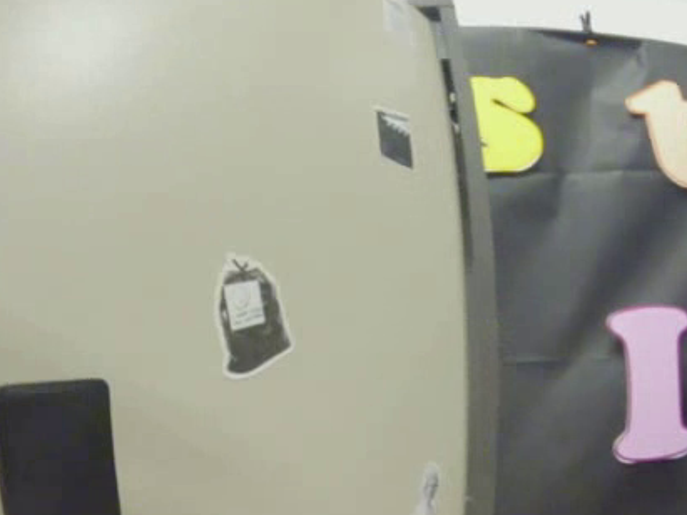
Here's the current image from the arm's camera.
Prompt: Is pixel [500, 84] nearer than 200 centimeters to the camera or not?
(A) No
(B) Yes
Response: B

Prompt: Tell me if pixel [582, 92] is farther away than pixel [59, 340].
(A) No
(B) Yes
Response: B

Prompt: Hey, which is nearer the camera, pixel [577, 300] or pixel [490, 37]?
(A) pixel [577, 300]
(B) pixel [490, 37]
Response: A

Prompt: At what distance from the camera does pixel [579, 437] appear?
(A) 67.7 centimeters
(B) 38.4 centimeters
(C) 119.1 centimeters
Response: A

